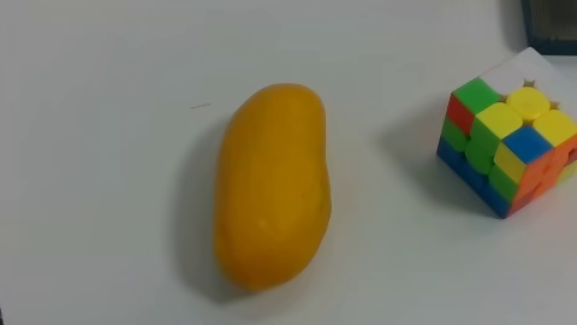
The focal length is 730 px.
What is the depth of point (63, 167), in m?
0.371
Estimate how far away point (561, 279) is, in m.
0.329
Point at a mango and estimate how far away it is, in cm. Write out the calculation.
Pixel: (271, 183)
Endpoints: (215, 187), (328, 187)
Size in the image = 328 - 215 = 113 px
Actual size ≈ 5.0 cm
Depth = focal length * actual size / size in the image = 730 * 5.0 / 113 = 32.3 cm
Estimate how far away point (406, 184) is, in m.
0.359
